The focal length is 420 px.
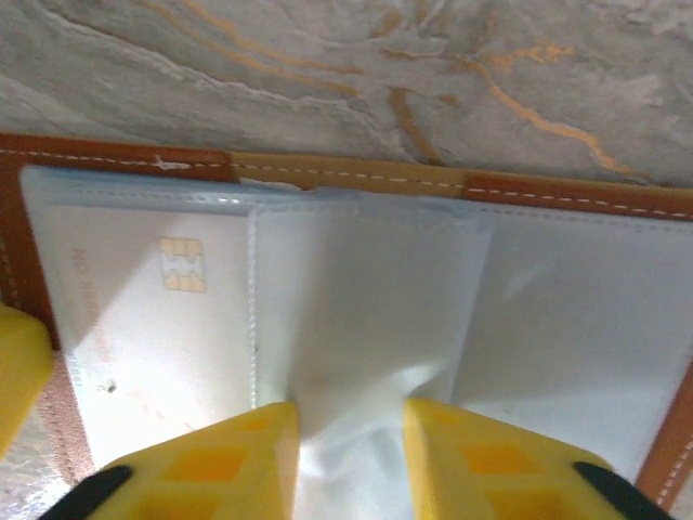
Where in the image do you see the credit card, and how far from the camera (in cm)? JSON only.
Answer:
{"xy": [162, 325], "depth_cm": 9.6}

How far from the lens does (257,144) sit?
0.269ft

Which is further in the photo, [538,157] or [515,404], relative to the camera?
[515,404]

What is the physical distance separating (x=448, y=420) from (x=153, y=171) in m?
0.075

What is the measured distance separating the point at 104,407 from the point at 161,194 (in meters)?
0.063

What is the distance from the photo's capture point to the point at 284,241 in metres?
0.085

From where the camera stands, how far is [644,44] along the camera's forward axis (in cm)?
6.8

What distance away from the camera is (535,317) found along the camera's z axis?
89mm

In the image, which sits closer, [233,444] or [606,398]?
[233,444]

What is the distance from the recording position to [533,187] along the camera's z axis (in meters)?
0.079

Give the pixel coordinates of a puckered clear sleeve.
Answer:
(358, 313)

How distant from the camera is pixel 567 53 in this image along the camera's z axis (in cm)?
7.0

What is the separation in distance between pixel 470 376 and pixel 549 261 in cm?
3.1

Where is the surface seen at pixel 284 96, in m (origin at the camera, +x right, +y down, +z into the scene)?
(-0.012, -0.030, 0.078)

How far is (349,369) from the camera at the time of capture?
94 mm

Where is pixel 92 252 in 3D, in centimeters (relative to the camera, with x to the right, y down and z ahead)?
(-5.5, -0.2, 9.0)

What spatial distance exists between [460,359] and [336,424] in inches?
1.31

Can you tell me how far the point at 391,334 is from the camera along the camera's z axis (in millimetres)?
90
